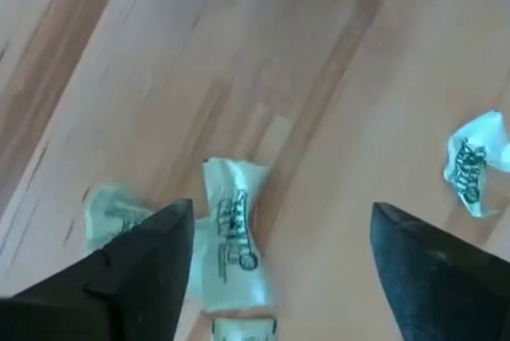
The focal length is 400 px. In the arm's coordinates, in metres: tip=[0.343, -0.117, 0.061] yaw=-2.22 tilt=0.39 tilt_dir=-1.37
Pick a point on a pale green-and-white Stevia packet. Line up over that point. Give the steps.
Pale green-and-white Stevia packet: at (477, 144)
Going straight down, the gripper lands at: (243, 193)
Offset right in the picture ≈ 0.112 m
Offset up in the picture ≈ 0.017 m
Picture right, in the arm's axes = (cos(yaw), sin(yaw)) = (cos(-2.22), sin(-2.22)) = (-0.605, -0.797)
Picture up, in the arm's axes = (-sin(yaw), cos(yaw)) = (0.797, -0.605)
Move = offset right × picture right + offset up × picture up = 0.112 × (-0.605, -0.797) + 0.017 × (0.797, -0.605) = (-0.054, -0.100) m
New position = tip + move = (0.343, -0.117) + (-0.054, -0.100) = (0.289, -0.217) m
Length of the move = √((-0.054)² + (-0.100)²) = 0.114 m
Already lined up (within 0.02 m)? 0.114 ≥ 0.02, so no
